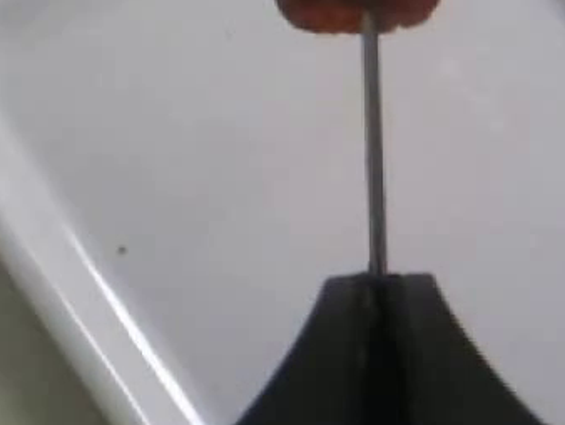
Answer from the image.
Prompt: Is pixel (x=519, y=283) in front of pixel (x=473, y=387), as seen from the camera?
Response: No.

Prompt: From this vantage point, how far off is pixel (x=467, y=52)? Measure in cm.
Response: Around 24.6 centimeters.

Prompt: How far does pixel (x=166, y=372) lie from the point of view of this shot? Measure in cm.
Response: Around 21.9 centimeters.

